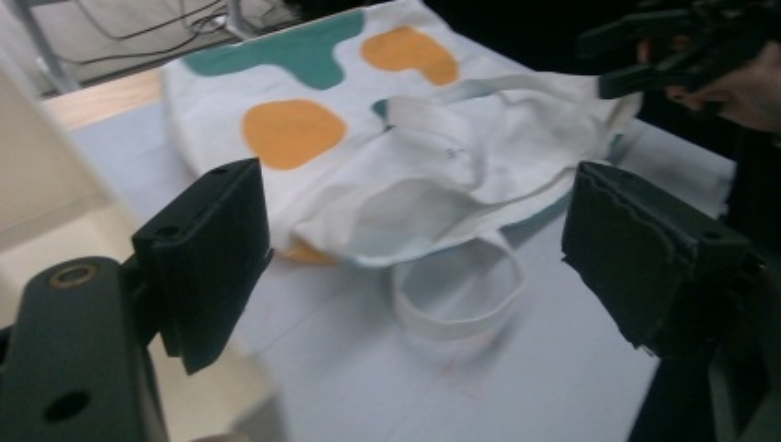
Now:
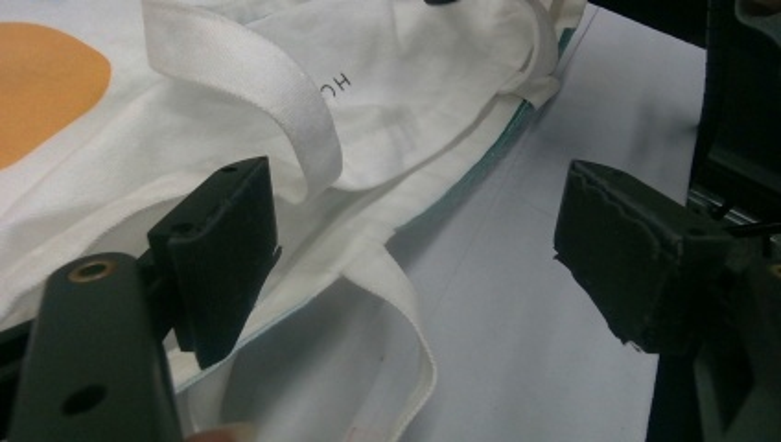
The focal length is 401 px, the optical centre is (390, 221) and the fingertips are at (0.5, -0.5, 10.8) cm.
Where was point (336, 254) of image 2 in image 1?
[470, 230]
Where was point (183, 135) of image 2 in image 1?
[392, 162]
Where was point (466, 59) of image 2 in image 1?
[548, 146]
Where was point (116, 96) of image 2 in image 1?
[347, 141]
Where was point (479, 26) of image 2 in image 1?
[559, 127]
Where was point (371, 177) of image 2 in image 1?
[489, 199]
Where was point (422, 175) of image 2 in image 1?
[517, 205]
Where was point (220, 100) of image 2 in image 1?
[412, 147]
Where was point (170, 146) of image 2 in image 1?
[387, 166]
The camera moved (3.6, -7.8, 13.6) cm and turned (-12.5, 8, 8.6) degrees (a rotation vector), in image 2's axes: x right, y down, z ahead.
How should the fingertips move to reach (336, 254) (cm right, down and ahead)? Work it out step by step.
Same point in image 1: (470, 230)
Lens distortion: small
Without the rotation = (470, 230) rotated by (12.5, -8, -8.6) degrees = (408, 134)
Parallax in y = 134 − 254 = -120 px
Pixels from centre = 134 − 221 = -87 px
Depth = (focal length × move down − pixels from centre × move ahead) / parallax = (401 × (-7.8) − (-87) × 13.6) / (-120) = (-3127.8 − (-1183.2)) / (-120) = -1944.6 / (-120) = 16.2 cm
Right of the camera = (x − centre x) × depth / focal length = (336 − 390) × 16.2 / 401 = -2.2 cm
Down from the camera = (y − centre y) × depth / focal length = (254 − 221) × 16.2 / 401 = 1.3 cm
From the fingertips = (right, down, depth) − fingertips = (-2.2, 1.3, 16.2) − (0.5, -0.5, 10.8) = (-2.7, 1.8, 5.4) cm
Is that point where the fingertips would close? no
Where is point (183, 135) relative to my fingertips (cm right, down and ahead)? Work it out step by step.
Same point in image 1: (392, 162)
Lens distortion: small
Without the rotation = (392, 162) rotated by (12.5, -8, -8.6) degrees = (318, 72)
Parallax in x = 318 − 183 = 135 px
Pixels from centre = 318 − 390 = -72 px
Depth = (focal length × move right − pixels from centre × move ahead) / parallax = (401 × 3.6 − (-72) × 13.6) / 135 = (1443.6 − (-979.2)) / 135 = 2422.8 / 135 = 17.9 cm
Right of the camera = (x − centre x) × depth / focal length = (183 − 390) × 17.9 / 401 = -9.2 cm
Down from the camera = (y − centre y) × depth / focal length = (135 − 221) × 17.9 / 401 = -3.8 cm
From the fingertips = (right, down, depth) − fingertips = (-9.2, -3.8, 17.9) − (0.5, -0.5, 10.8) = (-9.7, -3.3, 7.1) cm
Is that point where the fingertips would close? no
